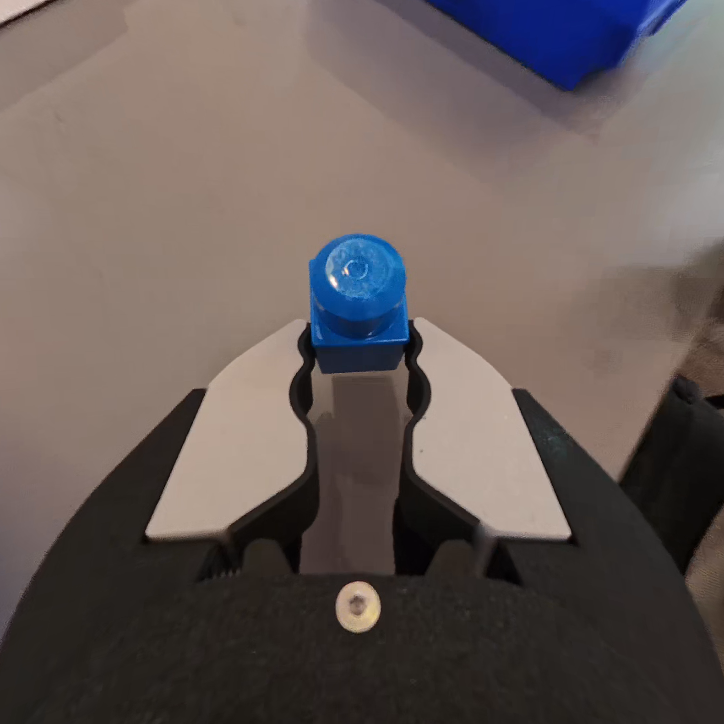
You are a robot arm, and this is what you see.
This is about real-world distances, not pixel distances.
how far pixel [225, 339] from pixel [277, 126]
About 0.15 m apart.
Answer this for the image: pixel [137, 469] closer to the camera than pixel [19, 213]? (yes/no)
Yes.
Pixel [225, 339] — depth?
Its depth is about 0.20 m.
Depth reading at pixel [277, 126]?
Pixel [277, 126] sits about 0.24 m away.
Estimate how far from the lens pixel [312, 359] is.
Maybe 0.13 m.
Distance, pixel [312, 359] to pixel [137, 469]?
Roughly 0.06 m in a straight line.
